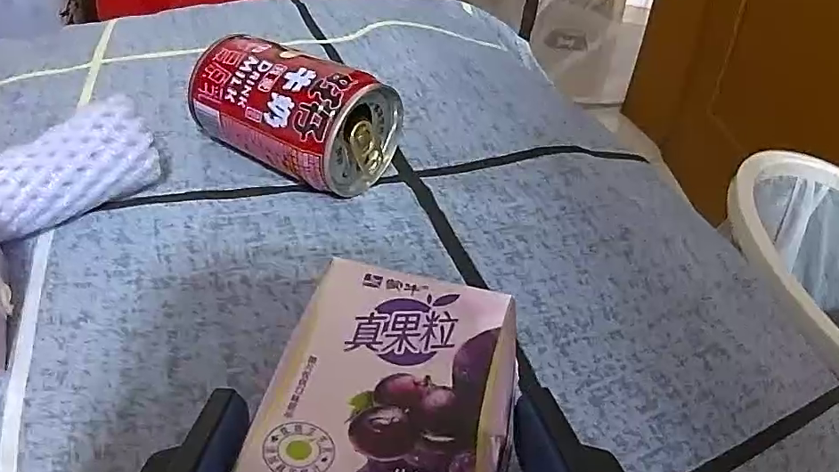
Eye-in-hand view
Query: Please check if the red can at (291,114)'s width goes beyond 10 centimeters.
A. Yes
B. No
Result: B
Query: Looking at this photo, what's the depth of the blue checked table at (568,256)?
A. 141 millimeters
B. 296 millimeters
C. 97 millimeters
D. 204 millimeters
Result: D
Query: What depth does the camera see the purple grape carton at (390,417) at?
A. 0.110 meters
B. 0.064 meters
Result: A
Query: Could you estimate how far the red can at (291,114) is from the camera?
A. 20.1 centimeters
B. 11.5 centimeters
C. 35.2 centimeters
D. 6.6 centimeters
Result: A
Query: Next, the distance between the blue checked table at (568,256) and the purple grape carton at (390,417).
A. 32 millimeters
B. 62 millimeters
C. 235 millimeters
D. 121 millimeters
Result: D
